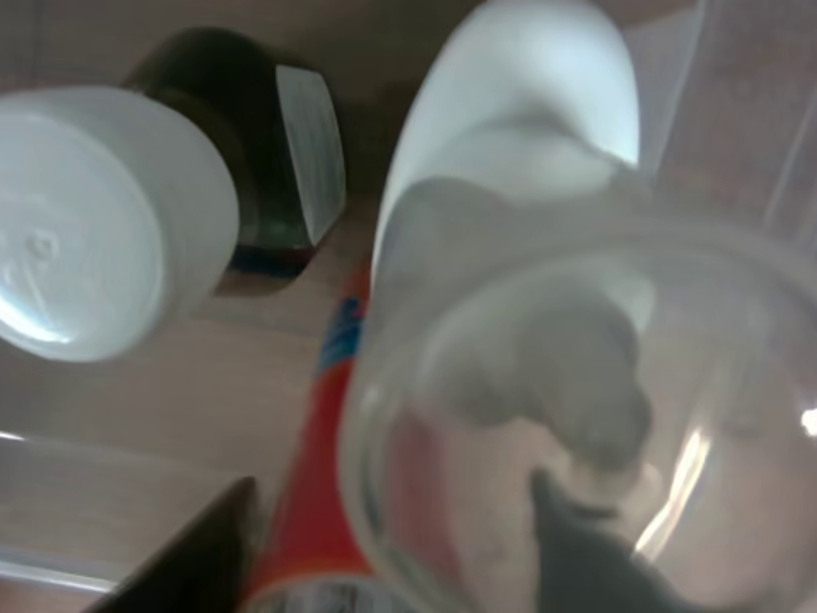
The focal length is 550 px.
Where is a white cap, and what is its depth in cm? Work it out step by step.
Location: (80, 198)
Opposite edges: (5, 98), (155, 329)
Size in the image = √((155 − 5)² + (329 − 98)²) = 275 px
True size ≈ 2.8 cm
Depth = focal length × true size ÷ size in the image = 550 × 2.8 ÷ 275 = 5.6 cm
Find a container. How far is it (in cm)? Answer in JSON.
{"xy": [28, 469], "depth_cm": 22.0}
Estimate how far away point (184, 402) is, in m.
0.203
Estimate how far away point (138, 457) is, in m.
0.213
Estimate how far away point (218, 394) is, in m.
0.201
